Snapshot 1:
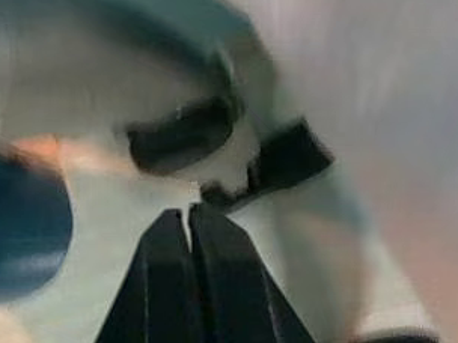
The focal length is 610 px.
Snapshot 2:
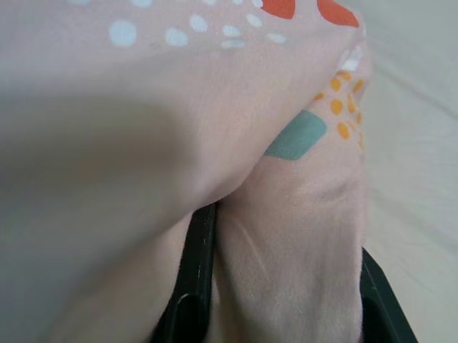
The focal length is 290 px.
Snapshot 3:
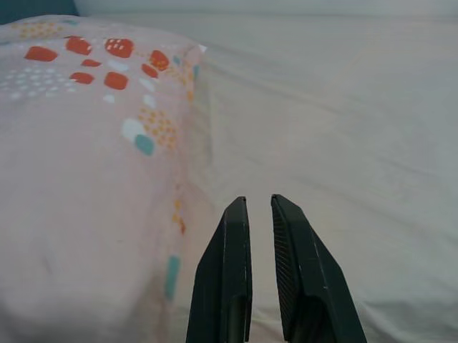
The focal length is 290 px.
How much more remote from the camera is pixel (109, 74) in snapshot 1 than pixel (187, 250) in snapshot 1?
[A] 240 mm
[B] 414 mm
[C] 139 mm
[A]
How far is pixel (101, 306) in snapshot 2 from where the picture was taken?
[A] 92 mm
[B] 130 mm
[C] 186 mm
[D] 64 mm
[D]
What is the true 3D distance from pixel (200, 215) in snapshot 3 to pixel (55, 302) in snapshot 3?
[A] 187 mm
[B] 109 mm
[A]
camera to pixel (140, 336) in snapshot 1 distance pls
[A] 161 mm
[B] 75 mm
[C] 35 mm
[B]
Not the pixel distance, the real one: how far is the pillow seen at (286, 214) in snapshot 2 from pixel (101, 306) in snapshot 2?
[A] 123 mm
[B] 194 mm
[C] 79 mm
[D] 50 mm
[D]
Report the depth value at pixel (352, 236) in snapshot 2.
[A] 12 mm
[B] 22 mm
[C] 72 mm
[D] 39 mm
[C]
